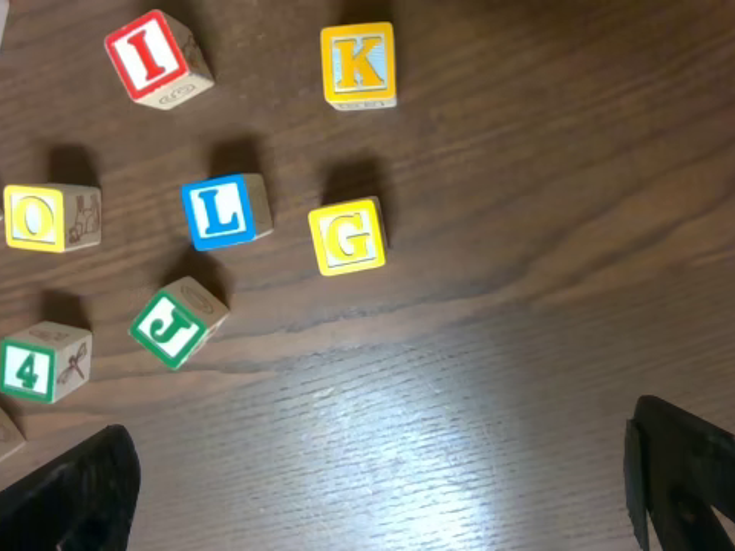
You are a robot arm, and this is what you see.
Is the gap between the fingertips and the yellow block seen at [346, 222] smaller than 94 millimeters? Answer yes or no.
No.
If the end effector should aim straight at the wooden cube seen at [152, 48], what in-plane move is needed?
Move 93 millimeters left and 71 millimeters up.
How far ahead of the fingertips is the wooden cube seen at [152, 48], measured along the gripper's pointing direction?
Estimated 160 millimeters.
